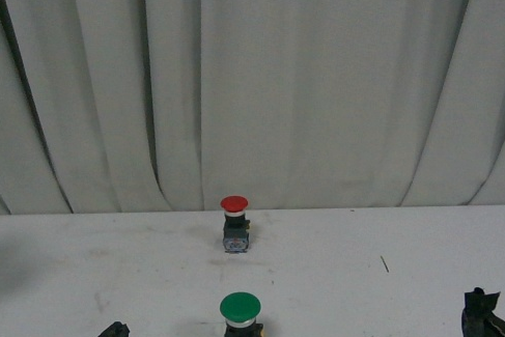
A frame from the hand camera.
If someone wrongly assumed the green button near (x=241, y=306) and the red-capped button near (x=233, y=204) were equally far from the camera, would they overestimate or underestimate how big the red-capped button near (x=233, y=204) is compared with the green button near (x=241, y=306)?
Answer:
underestimate
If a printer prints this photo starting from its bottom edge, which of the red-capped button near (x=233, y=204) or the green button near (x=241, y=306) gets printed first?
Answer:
the green button
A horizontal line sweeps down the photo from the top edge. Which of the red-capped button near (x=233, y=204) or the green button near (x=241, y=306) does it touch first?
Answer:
the red-capped button
